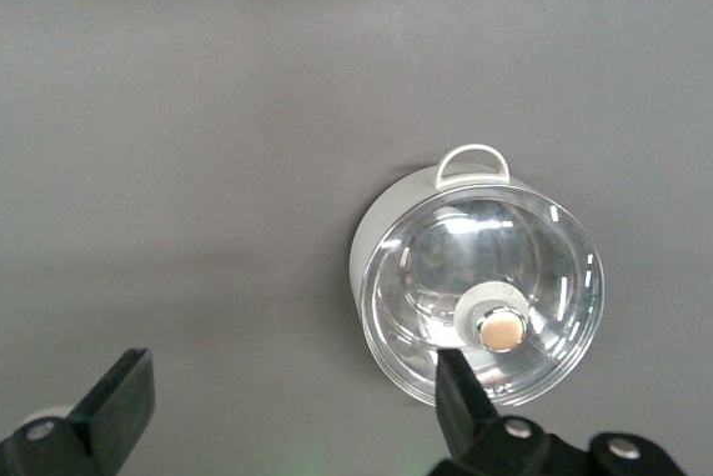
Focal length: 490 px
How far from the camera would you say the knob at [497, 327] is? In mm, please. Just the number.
419

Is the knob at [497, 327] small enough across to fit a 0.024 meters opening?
no

